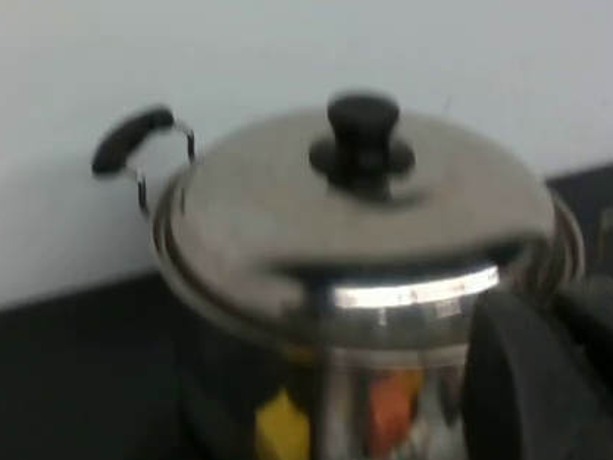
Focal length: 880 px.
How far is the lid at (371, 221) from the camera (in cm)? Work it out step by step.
Actual size ≈ 21.3 cm
Edge pixels: (161, 203), (549, 238)
Size in the image = √((549 − 161)² + (238 − 203)²) = 390 px
Distance = focal length × actual size / size in the image = 880 × 21.3 / 390 = 48.1 cm
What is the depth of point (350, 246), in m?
0.449
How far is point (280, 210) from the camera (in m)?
0.481
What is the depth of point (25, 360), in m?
0.612
